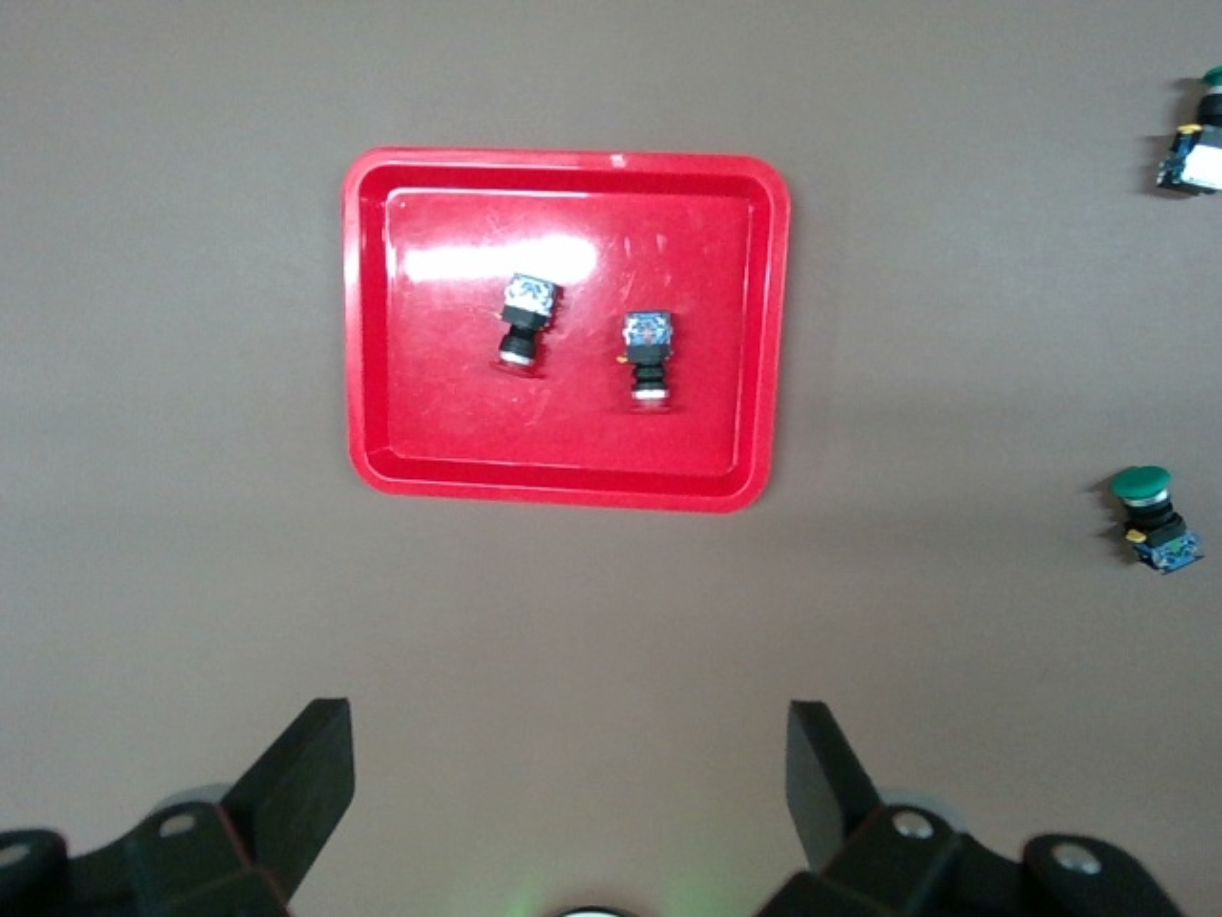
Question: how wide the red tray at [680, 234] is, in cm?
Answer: Approximately 33.1 cm.

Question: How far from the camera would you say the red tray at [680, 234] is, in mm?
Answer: Approximately 569 mm.

